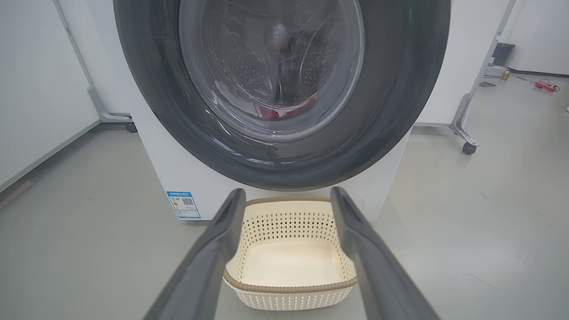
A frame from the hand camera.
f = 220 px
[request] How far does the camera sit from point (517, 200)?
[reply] Approx. 0.69 m
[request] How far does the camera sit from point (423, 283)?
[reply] Approx. 0.48 m
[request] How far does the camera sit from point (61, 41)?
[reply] Approx. 0.81 m
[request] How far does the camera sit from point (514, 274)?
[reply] Approx. 0.49 m
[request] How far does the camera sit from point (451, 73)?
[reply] Approx. 0.88 m
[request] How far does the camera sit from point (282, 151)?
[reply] Approx. 0.41 m
